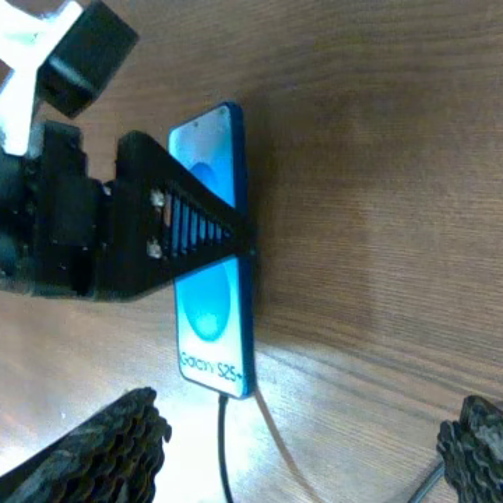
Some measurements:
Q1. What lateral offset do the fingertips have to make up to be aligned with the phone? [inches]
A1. It comes to 2.3 inches to the left.

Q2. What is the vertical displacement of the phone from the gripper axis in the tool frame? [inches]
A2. Shift 0.9 inches up to line up.

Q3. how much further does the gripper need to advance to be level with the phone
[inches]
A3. 7.1 inches along the approach axis.

